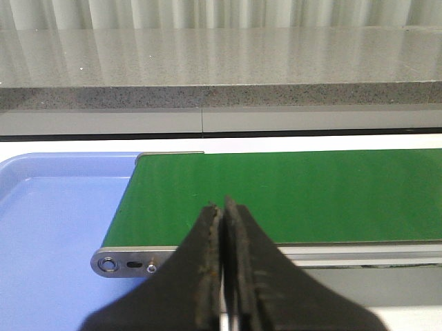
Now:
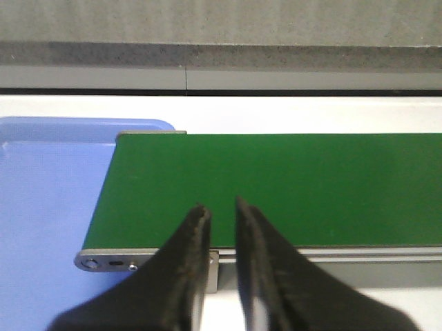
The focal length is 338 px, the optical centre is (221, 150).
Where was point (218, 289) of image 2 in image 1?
hidden
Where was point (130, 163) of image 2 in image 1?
[150, 178]
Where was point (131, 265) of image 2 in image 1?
[150, 265]
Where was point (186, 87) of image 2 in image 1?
[202, 129]
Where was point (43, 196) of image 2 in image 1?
[59, 221]
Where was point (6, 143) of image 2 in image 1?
[28, 177]
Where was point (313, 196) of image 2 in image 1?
[338, 201]
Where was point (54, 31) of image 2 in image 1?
[82, 80]
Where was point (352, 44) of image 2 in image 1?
[360, 81]
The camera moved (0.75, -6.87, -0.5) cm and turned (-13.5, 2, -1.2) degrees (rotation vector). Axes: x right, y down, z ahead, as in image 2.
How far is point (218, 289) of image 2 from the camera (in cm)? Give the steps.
Match in image 1: hidden, so can't triangulate
Depth ≈ 32.0 cm
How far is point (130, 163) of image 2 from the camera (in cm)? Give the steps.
Match in image 1: (150, 178)
Lens distortion: small
Without the rotation = (150, 178) rotated by (13.5, -2, 1.2) degrees = (137, 96)
Shift in y = 96 - 163 = -67 px
Pixels from centre = 96 - 150 = -54 px
Depth = (focal length * move down - pixels from centre * move ahead) / shift = (338 * (-6.87) - (-54) * (-0.5)) / (-67) = (-2322.06 - 27) / (-67) = -2349.06 / (-67) = 35.1 cm
